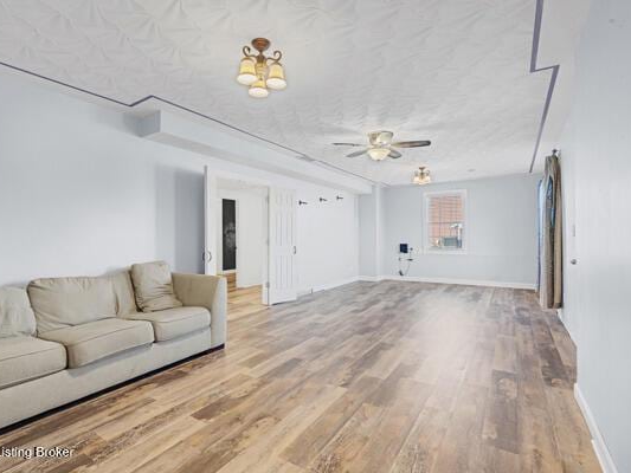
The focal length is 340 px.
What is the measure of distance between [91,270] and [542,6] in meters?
4.38

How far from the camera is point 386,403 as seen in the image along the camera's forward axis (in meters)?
2.56

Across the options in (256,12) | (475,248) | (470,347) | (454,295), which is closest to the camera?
(256,12)

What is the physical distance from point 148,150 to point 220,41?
214cm

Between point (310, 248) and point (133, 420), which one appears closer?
point (133, 420)

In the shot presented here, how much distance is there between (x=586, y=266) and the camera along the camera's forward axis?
239cm

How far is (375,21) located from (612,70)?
134 cm

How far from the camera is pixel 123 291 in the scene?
3.48 m

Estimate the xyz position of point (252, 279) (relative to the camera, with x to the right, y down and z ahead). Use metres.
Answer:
(-1.55, 1.06, 8.20)

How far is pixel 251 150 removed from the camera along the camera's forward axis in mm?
4997

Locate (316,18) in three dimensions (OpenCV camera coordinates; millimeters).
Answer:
(4, -1432, 2219)

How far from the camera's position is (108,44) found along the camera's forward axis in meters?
2.46

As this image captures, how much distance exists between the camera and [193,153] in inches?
182

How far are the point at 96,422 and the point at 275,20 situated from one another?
2.95 meters

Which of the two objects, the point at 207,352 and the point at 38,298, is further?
the point at 207,352

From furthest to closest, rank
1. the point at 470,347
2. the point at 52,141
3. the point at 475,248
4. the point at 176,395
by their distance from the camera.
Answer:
the point at 475,248 > the point at 470,347 > the point at 52,141 > the point at 176,395

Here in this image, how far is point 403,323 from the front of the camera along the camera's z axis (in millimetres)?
4854

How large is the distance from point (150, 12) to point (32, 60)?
1345 millimetres

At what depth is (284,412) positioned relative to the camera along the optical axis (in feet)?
7.91

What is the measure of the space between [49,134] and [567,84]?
4.93 metres

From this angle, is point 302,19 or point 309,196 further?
point 309,196

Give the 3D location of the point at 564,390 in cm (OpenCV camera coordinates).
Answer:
(200, 125, 282)

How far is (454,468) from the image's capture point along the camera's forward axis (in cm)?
186
